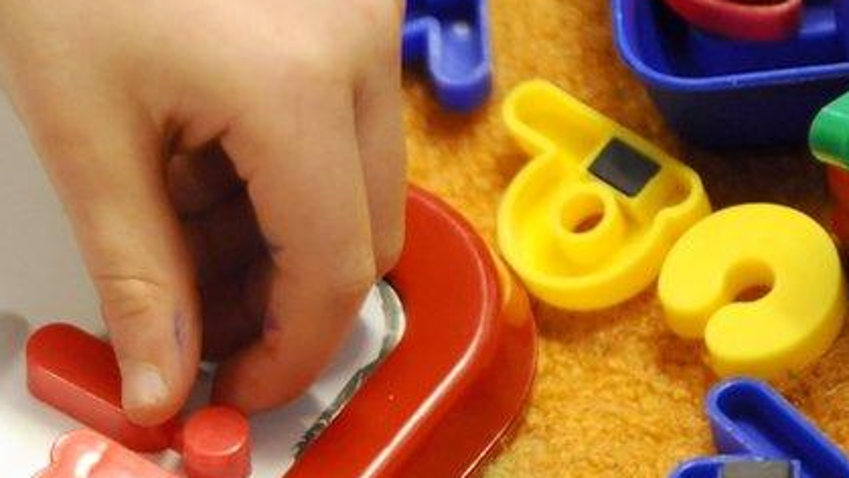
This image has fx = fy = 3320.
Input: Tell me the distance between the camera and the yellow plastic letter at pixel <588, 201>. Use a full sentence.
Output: The camera is separated from the yellow plastic letter at pixel <588, 201> by 47.4 cm.
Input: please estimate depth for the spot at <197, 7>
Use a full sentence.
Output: From the look of it, the spot at <197, 7> is 41.8 cm from the camera.
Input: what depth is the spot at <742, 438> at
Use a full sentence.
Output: Measured from the camera, the spot at <742, 438> is 44.1 cm away.
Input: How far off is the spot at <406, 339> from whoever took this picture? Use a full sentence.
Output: Along the camera's viewing axis, the spot at <406, 339> is 45.2 cm out.
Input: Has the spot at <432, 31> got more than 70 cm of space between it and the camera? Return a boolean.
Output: false
